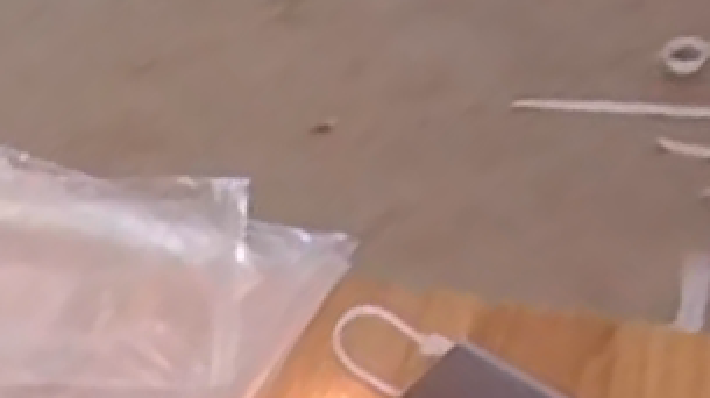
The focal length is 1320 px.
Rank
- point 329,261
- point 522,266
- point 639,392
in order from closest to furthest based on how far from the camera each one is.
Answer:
point 639,392
point 329,261
point 522,266

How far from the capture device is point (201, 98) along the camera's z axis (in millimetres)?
1695

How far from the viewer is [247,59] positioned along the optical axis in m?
1.73

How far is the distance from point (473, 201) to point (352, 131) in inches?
7.24

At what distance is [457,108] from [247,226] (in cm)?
99.4

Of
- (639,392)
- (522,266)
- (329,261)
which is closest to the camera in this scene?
(639,392)

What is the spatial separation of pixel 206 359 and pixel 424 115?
3.512 feet

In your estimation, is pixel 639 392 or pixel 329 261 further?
pixel 329 261

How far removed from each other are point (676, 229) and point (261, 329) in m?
0.95

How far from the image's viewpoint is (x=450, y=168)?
173.9cm

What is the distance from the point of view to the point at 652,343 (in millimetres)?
743

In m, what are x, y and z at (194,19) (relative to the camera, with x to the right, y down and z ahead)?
(-0.210, -0.235, 1.711)

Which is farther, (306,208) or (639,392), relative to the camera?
(306,208)

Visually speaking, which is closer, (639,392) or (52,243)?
(639,392)

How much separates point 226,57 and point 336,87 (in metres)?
0.16

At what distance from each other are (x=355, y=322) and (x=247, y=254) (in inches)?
3.77

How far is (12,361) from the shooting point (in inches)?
29.26

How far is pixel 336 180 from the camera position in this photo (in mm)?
1697

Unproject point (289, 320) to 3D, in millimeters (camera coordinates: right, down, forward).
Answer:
(-39, 71, 782)

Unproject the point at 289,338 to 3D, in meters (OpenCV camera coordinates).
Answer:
(-0.038, 0.081, 0.770)

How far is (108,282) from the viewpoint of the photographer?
0.80 metres

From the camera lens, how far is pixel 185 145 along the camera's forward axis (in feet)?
5.49

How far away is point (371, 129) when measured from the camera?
1.76m
